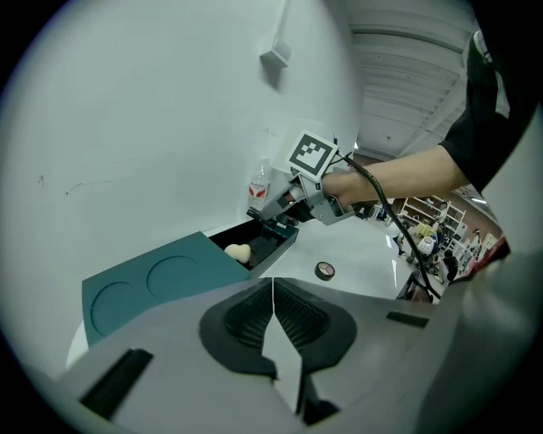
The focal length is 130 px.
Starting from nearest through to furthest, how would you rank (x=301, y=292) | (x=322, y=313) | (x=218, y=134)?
(x=322, y=313) → (x=301, y=292) → (x=218, y=134)

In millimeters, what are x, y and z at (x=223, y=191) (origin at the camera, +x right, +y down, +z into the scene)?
(-137, -76, 356)

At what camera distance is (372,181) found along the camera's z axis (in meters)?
0.15

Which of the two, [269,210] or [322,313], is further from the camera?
[269,210]

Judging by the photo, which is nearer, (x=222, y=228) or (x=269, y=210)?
(x=269, y=210)

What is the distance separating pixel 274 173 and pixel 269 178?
113 mm

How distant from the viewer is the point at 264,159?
1.175 feet

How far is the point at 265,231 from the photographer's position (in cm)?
42.2

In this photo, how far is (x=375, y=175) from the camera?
0.542ft

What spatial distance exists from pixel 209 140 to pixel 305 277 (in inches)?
15.67

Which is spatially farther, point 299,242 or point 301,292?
point 299,242

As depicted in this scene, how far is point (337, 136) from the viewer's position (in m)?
0.86

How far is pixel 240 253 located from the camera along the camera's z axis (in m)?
0.26

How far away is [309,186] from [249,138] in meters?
0.27

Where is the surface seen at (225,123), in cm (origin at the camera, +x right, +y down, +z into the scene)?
(-11.3, -23.8, 26.8)

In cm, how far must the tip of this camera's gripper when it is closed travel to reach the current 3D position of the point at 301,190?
15.4

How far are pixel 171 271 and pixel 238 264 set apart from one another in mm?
104

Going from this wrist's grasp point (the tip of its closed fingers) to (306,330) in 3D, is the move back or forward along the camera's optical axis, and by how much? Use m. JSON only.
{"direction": "back", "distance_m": 0.044}

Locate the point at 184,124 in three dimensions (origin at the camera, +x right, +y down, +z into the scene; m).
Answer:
(-0.181, -0.199, 0.204)

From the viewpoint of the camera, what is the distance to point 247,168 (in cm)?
38.5

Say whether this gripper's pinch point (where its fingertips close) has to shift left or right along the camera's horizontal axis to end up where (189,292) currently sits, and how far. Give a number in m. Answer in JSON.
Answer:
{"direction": "left", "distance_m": 0.112}

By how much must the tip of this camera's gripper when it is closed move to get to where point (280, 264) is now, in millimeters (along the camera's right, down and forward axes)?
(16, 63, 194)

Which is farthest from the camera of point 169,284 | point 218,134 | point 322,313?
point 218,134

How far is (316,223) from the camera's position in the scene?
55.5cm

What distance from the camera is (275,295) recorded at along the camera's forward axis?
10.0 centimetres

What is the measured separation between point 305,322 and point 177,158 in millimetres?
339

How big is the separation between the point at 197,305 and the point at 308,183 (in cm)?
20.0
